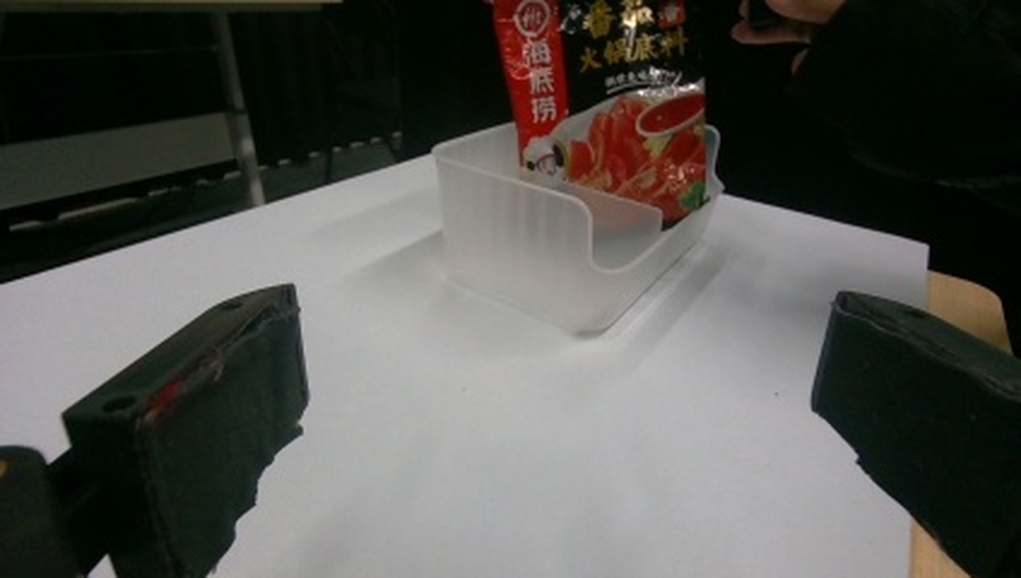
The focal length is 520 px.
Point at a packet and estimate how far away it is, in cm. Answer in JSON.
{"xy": [600, 56], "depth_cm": 37.6}
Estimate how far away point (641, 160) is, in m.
0.39
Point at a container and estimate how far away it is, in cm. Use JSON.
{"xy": [562, 251], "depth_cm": 30.1}
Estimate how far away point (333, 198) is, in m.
0.50
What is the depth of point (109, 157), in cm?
148.5
